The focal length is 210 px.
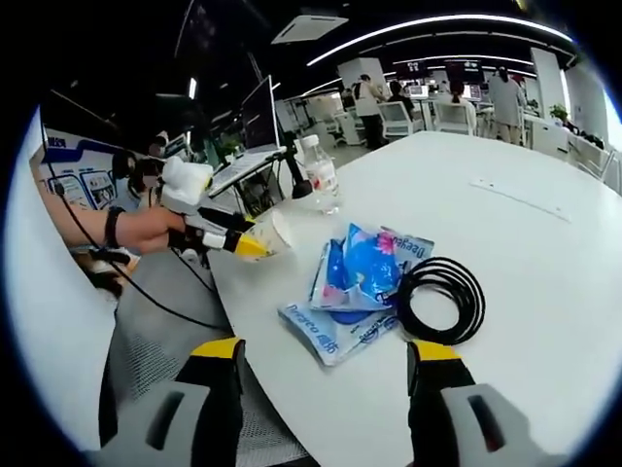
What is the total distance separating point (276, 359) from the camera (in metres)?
0.226

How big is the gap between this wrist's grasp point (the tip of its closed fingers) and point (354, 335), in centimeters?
10.2

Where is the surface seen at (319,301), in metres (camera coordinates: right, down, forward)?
(-0.002, 0.071, 0.248)

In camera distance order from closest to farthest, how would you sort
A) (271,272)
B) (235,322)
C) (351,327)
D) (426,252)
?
1. (351,327)
2. (426,252)
3. (235,322)
4. (271,272)

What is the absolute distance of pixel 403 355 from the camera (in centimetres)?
18.5

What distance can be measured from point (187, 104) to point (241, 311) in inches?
63.76

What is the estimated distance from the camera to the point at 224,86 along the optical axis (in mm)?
3466

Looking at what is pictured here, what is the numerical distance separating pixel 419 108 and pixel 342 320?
147.52 inches

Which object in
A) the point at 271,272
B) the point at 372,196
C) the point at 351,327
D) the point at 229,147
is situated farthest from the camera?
the point at 229,147

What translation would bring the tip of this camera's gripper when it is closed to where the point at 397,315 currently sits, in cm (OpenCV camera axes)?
(7.4, 2.5, 8.1)

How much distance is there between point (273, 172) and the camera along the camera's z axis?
1996 millimetres

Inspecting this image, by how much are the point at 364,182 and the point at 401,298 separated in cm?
41.0

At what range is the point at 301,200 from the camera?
1.887 feet

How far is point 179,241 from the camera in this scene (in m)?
0.272

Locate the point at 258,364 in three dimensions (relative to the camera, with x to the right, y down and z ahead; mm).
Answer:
(-82, 156, 225)

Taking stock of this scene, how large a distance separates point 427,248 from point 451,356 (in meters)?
0.215

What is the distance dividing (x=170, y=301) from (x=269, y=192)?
202.4 cm

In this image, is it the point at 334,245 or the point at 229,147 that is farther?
the point at 229,147

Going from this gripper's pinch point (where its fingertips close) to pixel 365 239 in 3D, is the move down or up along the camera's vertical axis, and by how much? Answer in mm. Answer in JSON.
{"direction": "up", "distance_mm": 62}

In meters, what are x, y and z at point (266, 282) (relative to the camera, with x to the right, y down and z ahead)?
(-0.096, 0.068, 0.348)

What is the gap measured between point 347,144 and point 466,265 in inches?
171.76

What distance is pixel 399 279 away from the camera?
0.830 ft

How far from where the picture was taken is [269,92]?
459 millimetres

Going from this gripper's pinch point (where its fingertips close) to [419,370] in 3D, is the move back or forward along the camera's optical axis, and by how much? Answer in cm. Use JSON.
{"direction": "back", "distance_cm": 5.5}

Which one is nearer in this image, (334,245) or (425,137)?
(334,245)

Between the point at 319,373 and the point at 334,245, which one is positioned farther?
the point at 334,245

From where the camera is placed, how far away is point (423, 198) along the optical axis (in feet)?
1.316
